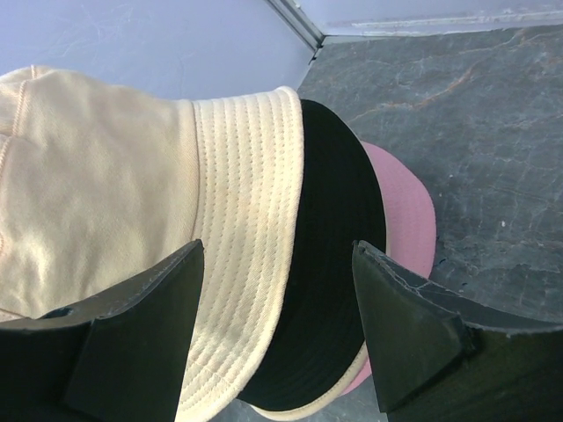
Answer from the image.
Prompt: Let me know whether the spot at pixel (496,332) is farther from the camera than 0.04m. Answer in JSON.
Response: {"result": true}

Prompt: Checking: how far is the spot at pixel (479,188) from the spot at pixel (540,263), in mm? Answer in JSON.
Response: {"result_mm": 93}

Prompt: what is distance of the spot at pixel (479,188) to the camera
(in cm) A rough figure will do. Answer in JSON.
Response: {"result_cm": 35}

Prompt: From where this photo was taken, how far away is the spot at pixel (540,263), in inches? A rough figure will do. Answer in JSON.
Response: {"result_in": 11}

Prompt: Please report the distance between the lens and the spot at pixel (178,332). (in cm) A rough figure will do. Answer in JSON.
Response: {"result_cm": 11}

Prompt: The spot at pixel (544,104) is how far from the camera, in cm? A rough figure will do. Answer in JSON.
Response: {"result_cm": 34}

